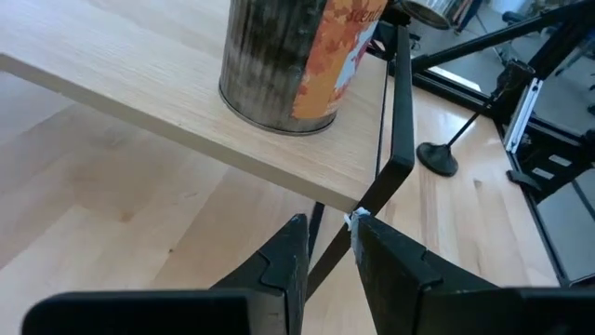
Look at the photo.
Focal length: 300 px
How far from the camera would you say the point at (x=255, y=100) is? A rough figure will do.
16 cm or so.
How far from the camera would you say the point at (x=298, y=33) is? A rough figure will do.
13 cm or so.
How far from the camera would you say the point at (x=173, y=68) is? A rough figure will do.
18 cm or so.
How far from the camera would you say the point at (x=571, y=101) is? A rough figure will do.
341 cm or so.
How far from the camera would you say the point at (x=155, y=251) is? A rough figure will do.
25 cm or so.
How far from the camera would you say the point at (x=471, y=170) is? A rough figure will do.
48 cm or so.
